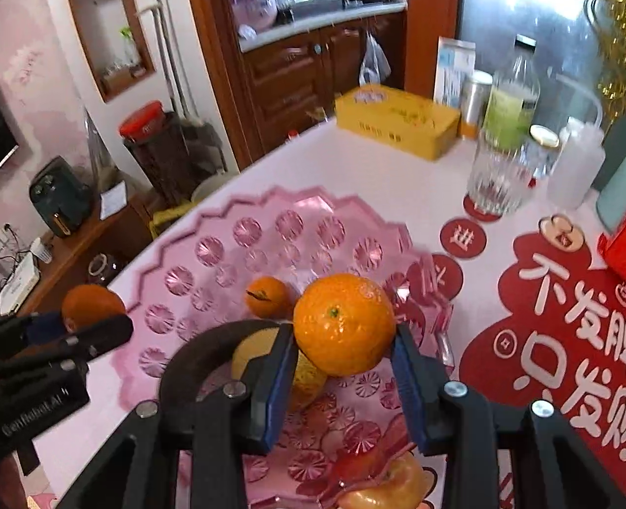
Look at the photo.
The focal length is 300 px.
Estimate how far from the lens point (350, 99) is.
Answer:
17.3 inches
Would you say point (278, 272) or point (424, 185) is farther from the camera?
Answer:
Point (424, 185)
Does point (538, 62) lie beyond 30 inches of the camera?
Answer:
No
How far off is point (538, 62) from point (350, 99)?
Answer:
13.0 inches
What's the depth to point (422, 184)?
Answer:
14.6 inches
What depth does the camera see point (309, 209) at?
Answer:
11.4 inches
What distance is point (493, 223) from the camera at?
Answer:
12.6 inches
